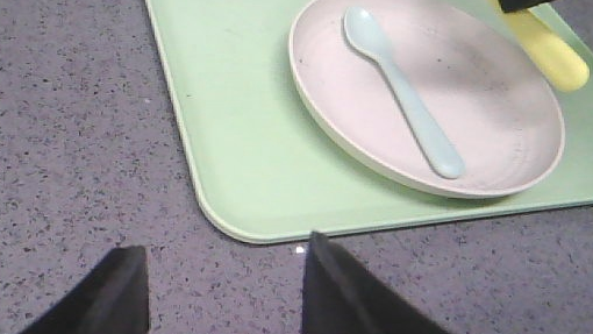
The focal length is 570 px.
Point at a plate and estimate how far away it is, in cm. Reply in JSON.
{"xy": [478, 84], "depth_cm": 44.8}
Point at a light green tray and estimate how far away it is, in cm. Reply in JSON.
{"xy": [272, 177], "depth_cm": 34.9}
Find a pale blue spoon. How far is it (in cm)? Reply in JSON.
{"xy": [365, 34], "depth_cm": 44.4}
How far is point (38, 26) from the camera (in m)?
0.390
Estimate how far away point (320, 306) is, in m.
0.106
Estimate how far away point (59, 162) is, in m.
0.323
